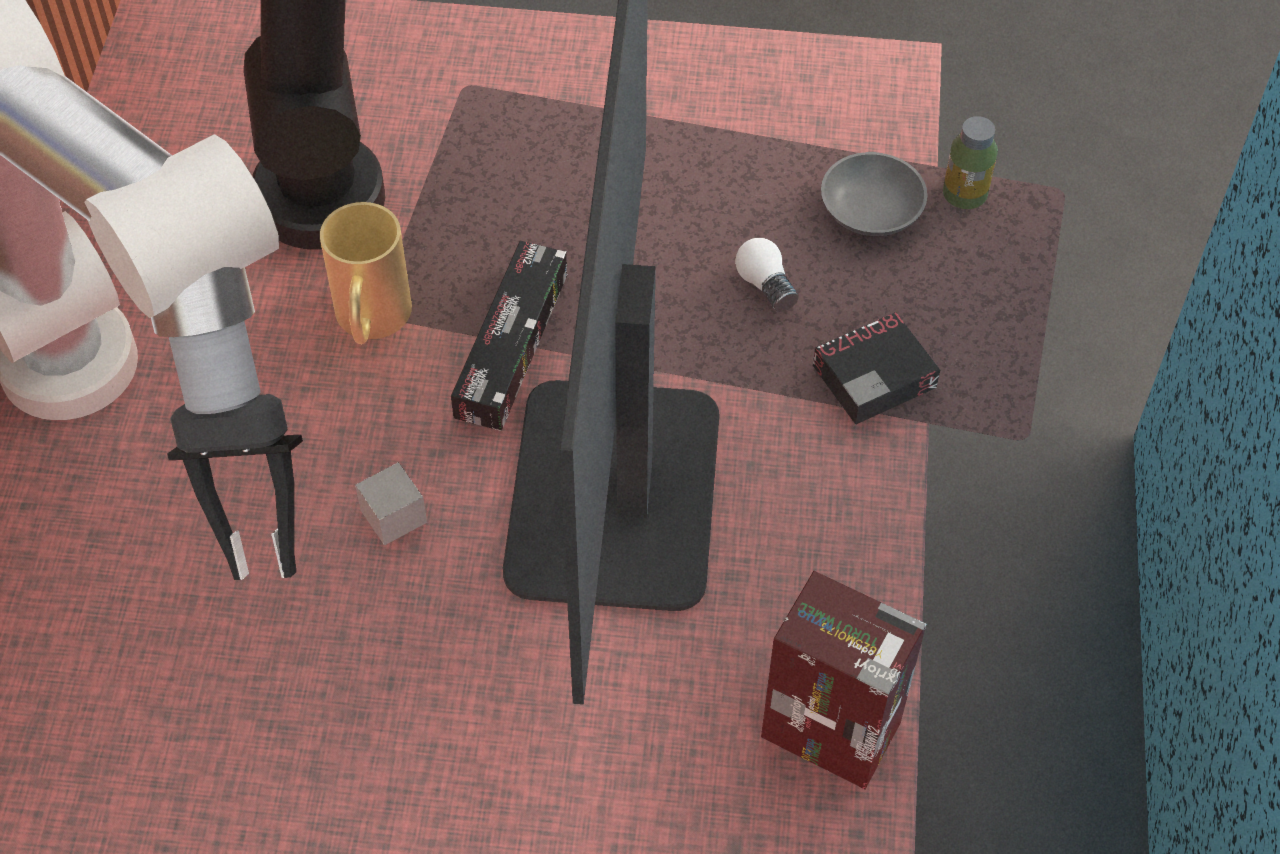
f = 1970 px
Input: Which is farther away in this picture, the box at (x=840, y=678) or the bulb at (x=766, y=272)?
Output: the bulb
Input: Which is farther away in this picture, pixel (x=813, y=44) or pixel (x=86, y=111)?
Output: pixel (x=813, y=44)
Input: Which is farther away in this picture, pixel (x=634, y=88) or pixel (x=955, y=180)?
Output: pixel (x=955, y=180)
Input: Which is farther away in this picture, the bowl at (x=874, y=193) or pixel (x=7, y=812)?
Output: the bowl at (x=874, y=193)
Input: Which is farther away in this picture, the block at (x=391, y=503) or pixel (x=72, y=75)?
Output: pixel (x=72, y=75)
